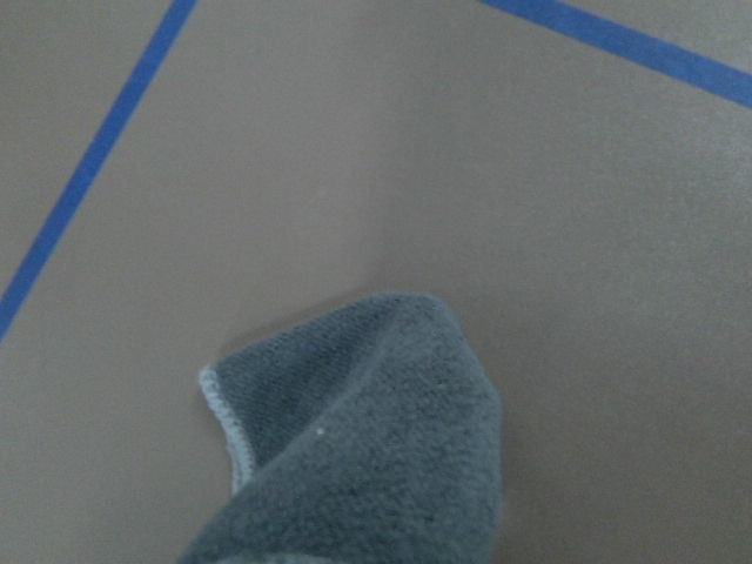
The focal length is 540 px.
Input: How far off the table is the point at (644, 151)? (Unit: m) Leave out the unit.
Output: 0.000
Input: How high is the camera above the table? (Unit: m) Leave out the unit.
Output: 0.185
